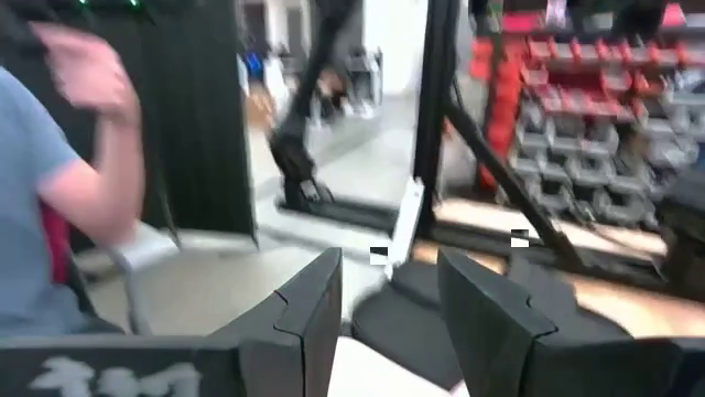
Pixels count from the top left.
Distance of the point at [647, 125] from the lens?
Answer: ~5 feet
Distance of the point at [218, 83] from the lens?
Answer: ~6 feet
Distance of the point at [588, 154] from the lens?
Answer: ~6 feet
